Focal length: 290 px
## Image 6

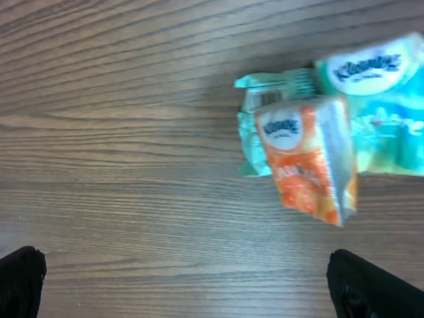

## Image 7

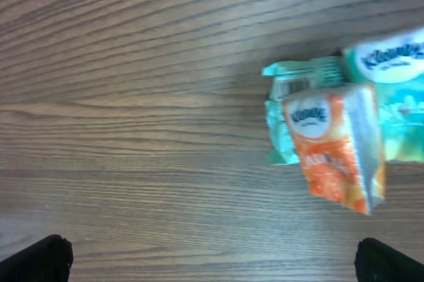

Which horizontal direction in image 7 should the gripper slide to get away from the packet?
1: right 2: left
2: left
